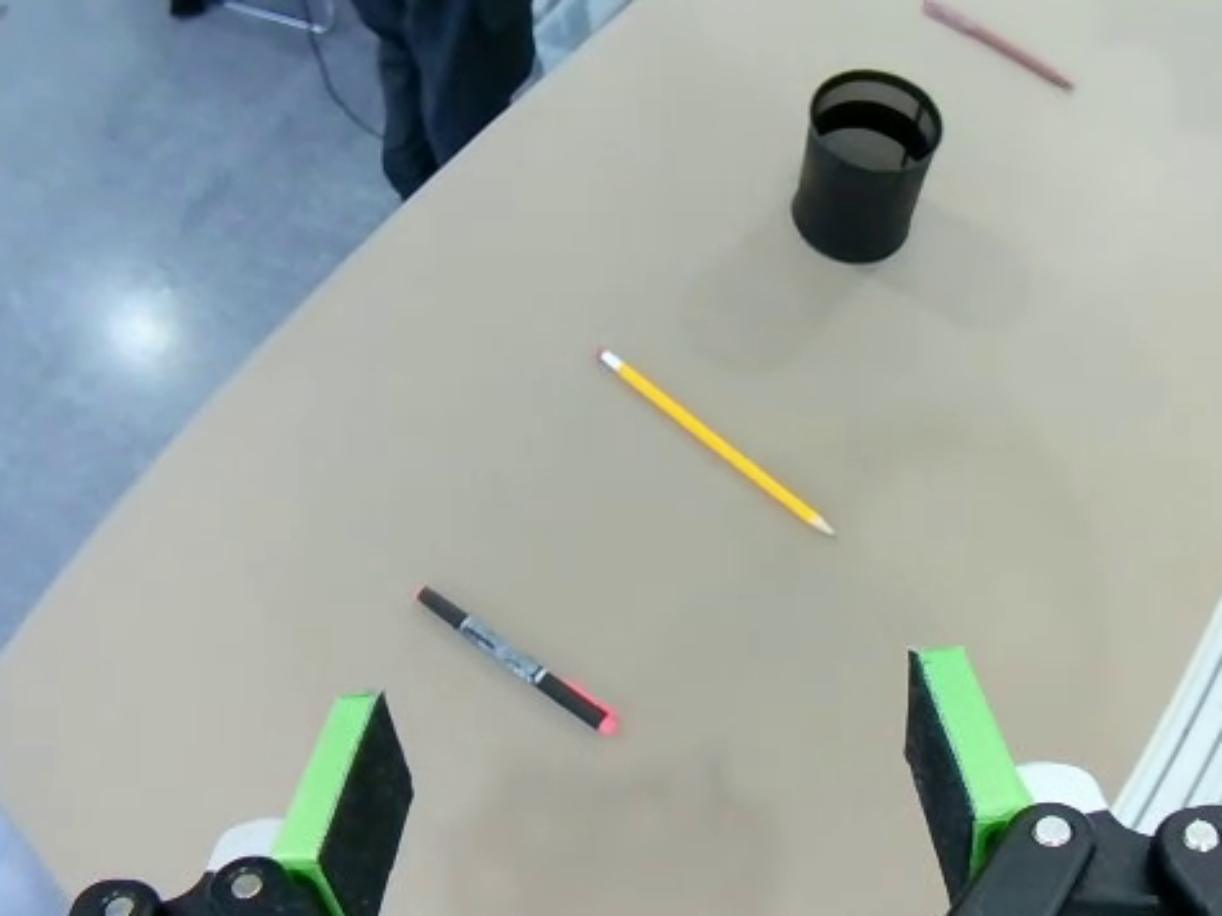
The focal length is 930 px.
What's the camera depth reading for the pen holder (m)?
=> Around 0.577 meters.
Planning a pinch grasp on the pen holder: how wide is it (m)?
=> Approximately 0.072 meters.
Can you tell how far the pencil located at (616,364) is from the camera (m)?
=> It's about 0.581 meters away.
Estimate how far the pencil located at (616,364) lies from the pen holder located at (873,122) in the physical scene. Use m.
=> Somewhere around 0.232 meters.
